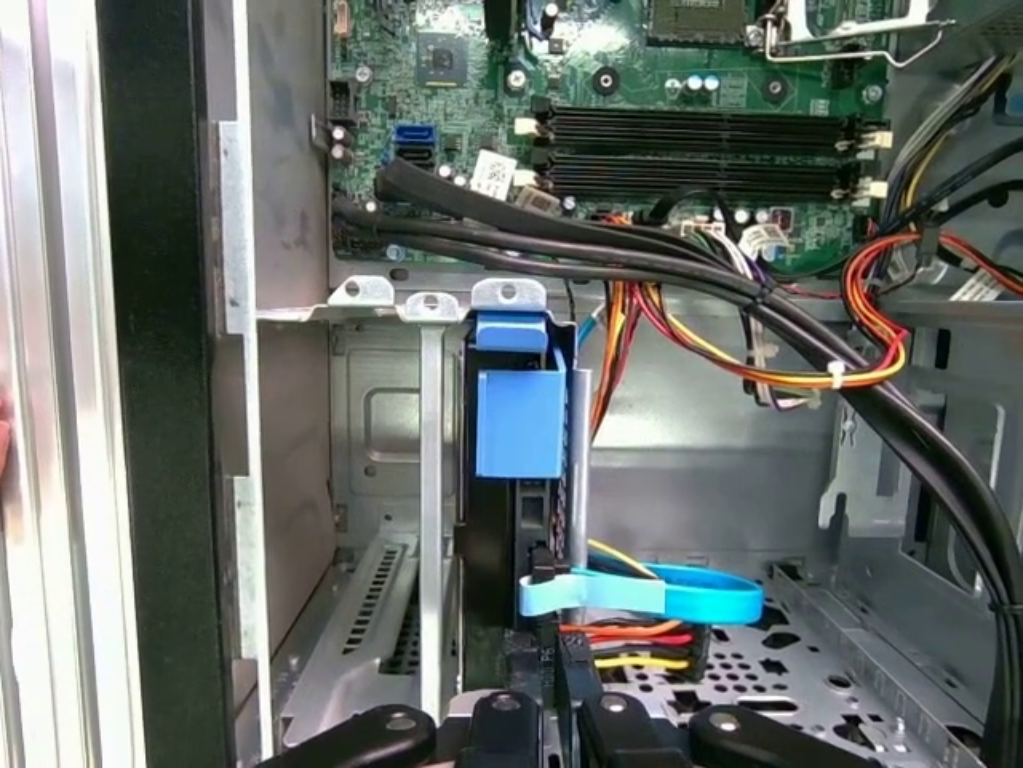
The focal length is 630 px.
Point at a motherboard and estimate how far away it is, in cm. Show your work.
Pixel: (569, 108)
Endpoints: (329, 63), (876, 153)
Apparent span = sqrt((876 - 329)**2 + (153 - 63)**2) = 554 px
Actual span ~ 23.9 cm
Distance = focal length * actual span / apparent span = 630 * 23.9 / 554 = 27.2 cm
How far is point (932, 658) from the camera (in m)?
0.244
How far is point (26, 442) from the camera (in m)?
0.308
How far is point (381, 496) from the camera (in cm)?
31.1
